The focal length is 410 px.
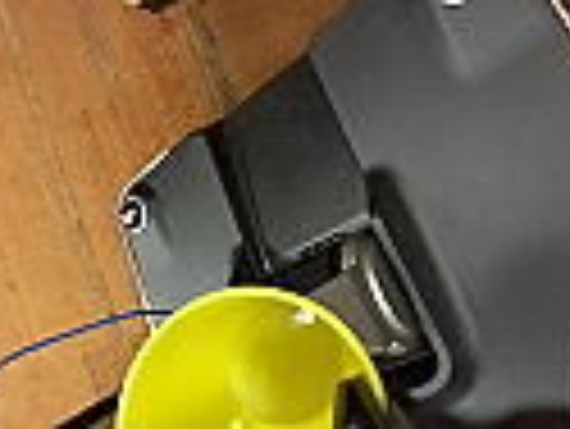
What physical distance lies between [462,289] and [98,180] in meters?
1.027

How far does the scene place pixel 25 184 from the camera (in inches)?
52.47

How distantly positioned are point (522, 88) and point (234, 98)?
0.612m

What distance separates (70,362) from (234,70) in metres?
1.087

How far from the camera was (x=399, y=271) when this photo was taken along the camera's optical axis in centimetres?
38.4

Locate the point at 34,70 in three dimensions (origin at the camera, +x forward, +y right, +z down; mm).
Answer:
(1223, -710, -410)

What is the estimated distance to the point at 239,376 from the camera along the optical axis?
0.172m

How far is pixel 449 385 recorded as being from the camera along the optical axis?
37.7 centimetres

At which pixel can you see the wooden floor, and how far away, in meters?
(34,171), 1.295 meters

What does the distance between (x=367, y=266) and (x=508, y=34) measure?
25.0cm

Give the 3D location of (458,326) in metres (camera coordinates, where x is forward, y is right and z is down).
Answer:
(0.376, 0.163, 0.105)

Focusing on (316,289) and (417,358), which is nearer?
(316,289)

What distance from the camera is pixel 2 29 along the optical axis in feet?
4.204

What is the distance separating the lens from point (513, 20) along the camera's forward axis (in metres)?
0.361

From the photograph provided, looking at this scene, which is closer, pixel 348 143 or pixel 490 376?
pixel 490 376

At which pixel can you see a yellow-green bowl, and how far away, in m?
(248,371), 0.171 m

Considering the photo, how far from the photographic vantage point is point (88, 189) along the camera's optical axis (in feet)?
3.839

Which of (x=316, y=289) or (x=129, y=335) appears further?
(x=129, y=335)

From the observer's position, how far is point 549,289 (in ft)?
1.128
